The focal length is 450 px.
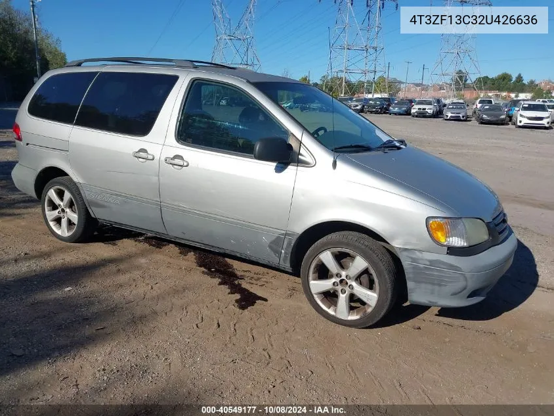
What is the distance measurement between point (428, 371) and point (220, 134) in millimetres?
2482

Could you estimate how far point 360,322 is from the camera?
3.46 m

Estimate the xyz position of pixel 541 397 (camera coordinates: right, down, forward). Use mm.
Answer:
(1659, 1187, 2822)

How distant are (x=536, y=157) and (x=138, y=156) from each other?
514 inches

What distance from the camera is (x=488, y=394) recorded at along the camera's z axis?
2.83 m

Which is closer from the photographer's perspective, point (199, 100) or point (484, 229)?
point (484, 229)

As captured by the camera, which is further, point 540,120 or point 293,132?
point 540,120

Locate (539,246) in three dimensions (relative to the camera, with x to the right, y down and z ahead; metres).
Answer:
(3.17, 0.47, 5.43)

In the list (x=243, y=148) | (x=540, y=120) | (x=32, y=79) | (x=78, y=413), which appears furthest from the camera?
(x=32, y=79)

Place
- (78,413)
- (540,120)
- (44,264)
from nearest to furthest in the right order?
(78,413) → (44,264) → (540,120)

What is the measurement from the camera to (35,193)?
5.14m

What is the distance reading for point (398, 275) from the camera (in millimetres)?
3372

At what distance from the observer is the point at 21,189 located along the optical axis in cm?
523

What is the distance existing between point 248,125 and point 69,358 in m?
2.21

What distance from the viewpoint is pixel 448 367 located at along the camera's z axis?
3.10 meters

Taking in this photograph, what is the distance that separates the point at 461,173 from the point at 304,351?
219cm

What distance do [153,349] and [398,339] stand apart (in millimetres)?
1813

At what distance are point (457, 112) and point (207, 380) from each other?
37539mm

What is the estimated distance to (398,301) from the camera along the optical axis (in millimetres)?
4044

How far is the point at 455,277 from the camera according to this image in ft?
10.4

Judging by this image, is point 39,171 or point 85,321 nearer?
point 85,321

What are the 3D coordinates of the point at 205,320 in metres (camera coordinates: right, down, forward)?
(-0.56, 0.89, 3.56)

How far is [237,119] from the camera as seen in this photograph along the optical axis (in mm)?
3886
